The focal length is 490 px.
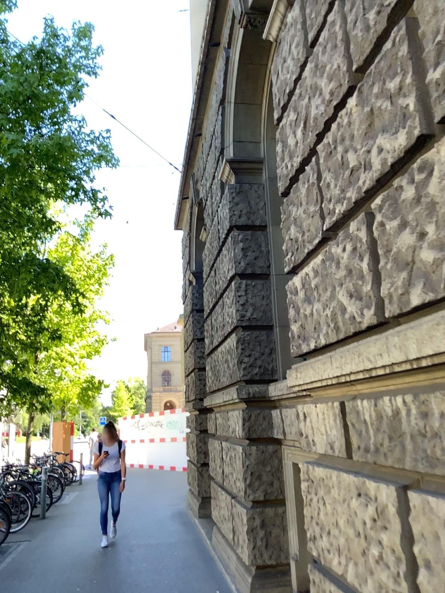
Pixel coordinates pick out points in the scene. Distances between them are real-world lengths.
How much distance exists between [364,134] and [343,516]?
1596mm

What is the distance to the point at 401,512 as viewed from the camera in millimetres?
1653

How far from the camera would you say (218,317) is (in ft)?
16.2

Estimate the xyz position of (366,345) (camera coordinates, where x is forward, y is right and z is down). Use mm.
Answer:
(1879, 544, 192)

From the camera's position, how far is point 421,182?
152cm

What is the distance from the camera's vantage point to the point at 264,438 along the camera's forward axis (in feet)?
14.3

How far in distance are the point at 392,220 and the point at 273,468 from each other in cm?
320

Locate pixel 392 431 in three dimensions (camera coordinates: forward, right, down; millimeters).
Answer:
(1738, 593, 479)

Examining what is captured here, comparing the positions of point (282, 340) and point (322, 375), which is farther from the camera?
point (282, 340)

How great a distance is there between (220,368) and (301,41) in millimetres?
3050

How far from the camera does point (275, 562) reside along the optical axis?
4238mm

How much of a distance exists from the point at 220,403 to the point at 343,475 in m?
2.76

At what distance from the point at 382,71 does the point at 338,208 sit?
0.58 m

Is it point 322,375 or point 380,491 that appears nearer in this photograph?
point 380,491

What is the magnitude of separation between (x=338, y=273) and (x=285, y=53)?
157cm

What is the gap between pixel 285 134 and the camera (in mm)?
2973

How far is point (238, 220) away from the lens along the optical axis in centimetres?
488

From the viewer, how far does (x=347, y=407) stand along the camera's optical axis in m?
2.09

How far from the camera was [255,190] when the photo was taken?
4996 mm

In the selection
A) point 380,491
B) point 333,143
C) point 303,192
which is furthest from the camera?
point 303,192

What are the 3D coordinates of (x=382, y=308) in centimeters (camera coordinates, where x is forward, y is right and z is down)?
(178, 57, 5)

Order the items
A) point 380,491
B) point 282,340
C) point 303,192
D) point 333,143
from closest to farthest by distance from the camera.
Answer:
point 380,491 < point 333,143 < point 303,192 < point 282,340
